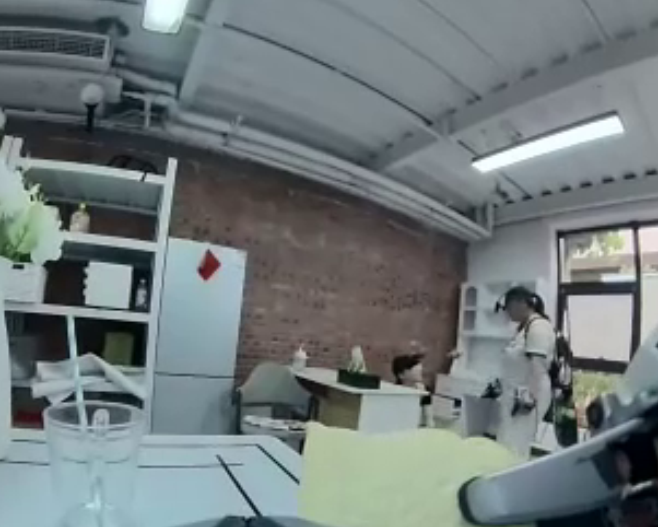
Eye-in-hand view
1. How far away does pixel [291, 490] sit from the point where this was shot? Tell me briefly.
The photo places pixel [291, 490] at a depth of 1.0ft.
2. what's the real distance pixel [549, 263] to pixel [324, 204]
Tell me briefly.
distance from pixel [549, 263] to pixel [324, 204] is roughly 9.2ft
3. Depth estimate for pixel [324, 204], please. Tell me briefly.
In camera coordinates, pixel [324, 204] has a depth of 11.3ft.
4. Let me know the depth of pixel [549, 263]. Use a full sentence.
From the look of it, pixel [549, 263] is 12.8ft from the camera.
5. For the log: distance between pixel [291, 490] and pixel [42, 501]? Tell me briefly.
Measured point to point, pixel [291, 490] and pixel [42, 501] are 0.9ft apart.
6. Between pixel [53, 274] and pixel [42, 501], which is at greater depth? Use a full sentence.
Of pixel [53, 274] and pixel [42, 501], the more distant from the viewpoint is pixel [53, 274].
